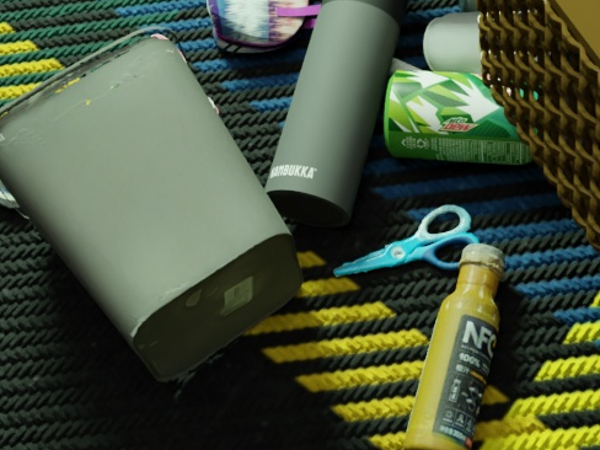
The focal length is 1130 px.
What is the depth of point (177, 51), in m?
1.151
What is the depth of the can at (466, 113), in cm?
105.8
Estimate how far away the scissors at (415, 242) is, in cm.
102.3
